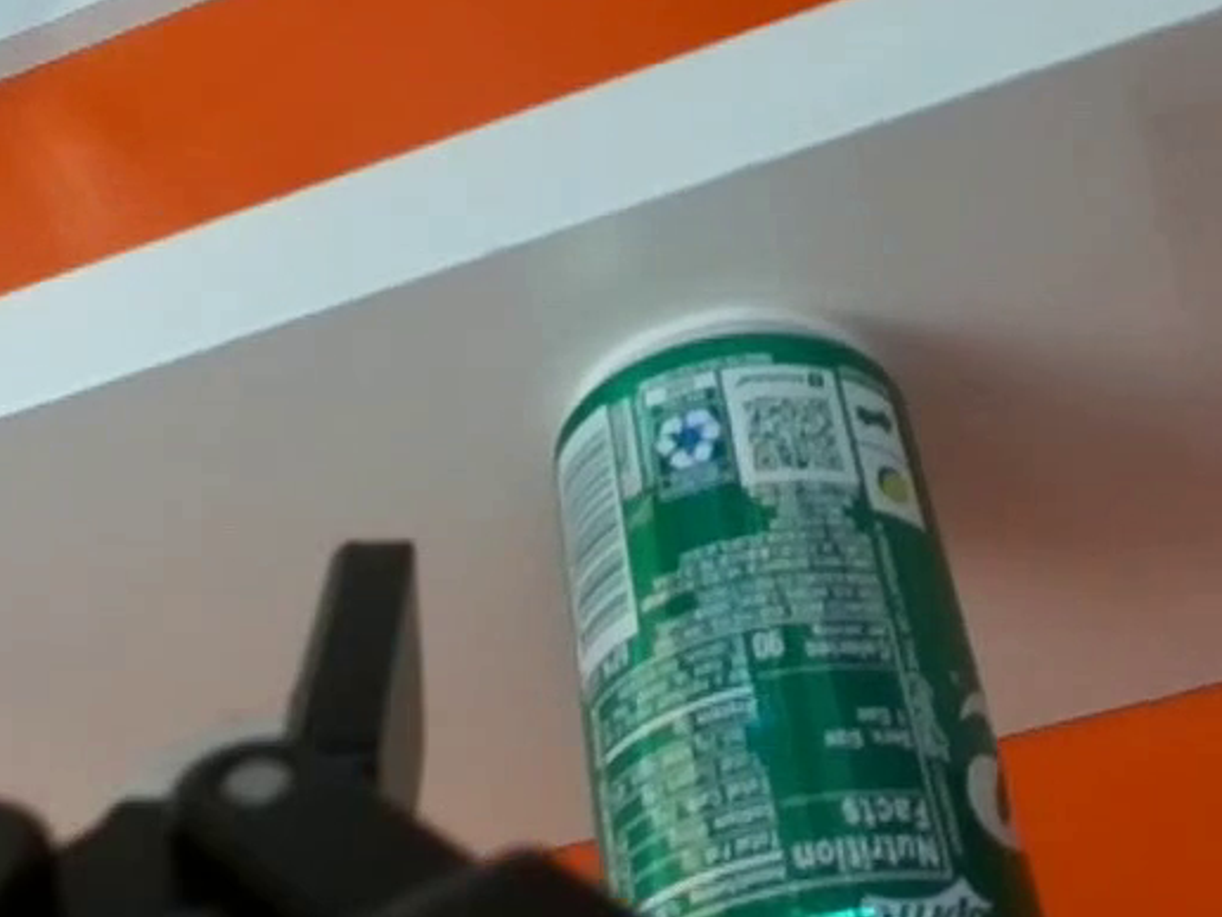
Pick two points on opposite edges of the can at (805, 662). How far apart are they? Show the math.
Physical size: about 5.4 cm
Edge pixels: (583, 718), (962, 623)
Apparent size = sqrt((962 - 583)^2 + (718 - 623)^2) = 391 px
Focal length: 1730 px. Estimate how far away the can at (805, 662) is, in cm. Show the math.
Distance from the camera = focal length * physical size / apparent size = 1730 * 5.4 / 391 = 23.9 cm
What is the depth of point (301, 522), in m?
0.293
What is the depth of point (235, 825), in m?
0.108
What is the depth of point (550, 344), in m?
0.265
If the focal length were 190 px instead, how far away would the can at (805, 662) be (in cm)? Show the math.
Distance from the camera = focal length * physical size / apparent size = 190 * 5.4 / 391 = 2.6 cm
